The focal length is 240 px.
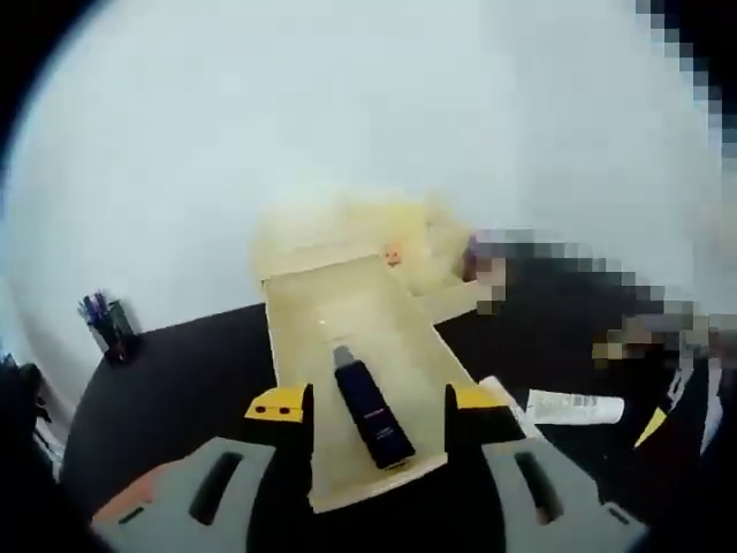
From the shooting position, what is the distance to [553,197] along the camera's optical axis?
52.2 centimetres

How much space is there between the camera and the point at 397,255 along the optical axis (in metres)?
0.408

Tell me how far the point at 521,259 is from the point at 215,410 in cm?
65.2

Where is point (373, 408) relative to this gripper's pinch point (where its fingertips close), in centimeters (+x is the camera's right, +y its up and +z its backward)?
(0.3, -4.6, -3.7)

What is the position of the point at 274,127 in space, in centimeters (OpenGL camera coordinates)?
(-17.3, 26.3, -34.6)

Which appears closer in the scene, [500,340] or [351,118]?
[500,340]

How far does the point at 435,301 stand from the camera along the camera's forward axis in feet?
1.088

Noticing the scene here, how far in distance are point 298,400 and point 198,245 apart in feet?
1.343

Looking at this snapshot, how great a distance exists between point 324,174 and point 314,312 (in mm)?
281

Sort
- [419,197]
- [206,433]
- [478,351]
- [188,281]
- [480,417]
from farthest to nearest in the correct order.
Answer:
[419,197] > [188,281] > [478,351] > [206,433] > [480,417]

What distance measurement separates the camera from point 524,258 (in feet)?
1.717

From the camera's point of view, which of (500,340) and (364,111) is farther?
(364,111)

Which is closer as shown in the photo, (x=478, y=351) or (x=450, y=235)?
(x=478, y=351)

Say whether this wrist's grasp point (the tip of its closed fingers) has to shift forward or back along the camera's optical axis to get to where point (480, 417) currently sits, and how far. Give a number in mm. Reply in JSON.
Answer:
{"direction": "back", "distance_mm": 58}

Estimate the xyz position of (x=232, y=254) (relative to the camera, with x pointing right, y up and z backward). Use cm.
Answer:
(-25.8, 4.1, -39.2)

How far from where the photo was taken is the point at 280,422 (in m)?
0.071

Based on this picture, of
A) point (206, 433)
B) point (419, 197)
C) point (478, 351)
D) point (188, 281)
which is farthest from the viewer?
point (419, 197)

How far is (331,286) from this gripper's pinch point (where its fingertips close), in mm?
143

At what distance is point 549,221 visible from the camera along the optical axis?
56.1 cm

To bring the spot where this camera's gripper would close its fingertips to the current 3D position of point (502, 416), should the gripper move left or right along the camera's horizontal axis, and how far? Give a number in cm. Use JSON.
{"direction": "right", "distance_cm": 4.7}

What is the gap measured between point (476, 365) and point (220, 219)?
1.486 ft

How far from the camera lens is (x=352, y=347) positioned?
0.721 ft

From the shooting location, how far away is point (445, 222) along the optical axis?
1.464 ft

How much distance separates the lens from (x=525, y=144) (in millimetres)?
533

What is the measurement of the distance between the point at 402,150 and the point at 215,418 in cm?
54.9

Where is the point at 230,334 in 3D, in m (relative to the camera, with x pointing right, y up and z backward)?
(-0.234, -0.095, -0.345)

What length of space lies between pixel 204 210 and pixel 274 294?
0.859 feet
